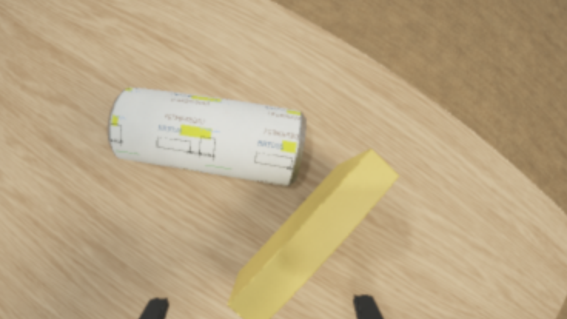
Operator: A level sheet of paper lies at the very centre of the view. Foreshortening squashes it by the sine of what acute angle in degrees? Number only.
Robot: 82
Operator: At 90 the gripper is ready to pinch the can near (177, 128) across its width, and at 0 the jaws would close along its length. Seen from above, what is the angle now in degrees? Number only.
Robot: 11
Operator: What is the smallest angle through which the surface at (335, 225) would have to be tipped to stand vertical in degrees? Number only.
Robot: 90
